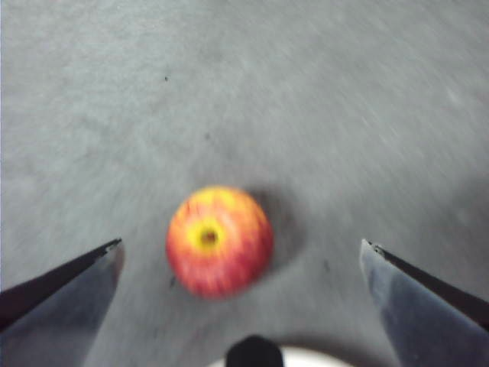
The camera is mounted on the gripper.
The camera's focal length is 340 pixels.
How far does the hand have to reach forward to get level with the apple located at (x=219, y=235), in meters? About 0.070 m.
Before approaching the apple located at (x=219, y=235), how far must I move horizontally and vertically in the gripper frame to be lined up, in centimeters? Go 1.9 cm to the left and 3.4 cm down.
